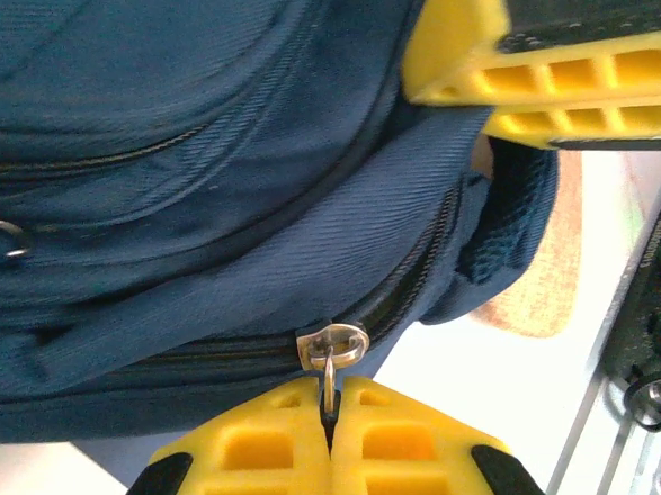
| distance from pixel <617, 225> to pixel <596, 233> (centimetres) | 2.3 |
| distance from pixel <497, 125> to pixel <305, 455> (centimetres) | 8.6 |
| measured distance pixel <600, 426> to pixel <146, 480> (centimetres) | 27.1 |
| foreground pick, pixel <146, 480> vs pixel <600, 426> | pixel <146, 480> |
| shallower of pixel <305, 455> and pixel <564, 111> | pixel <305, 455> |
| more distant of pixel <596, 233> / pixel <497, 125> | pixel <596, 233> |
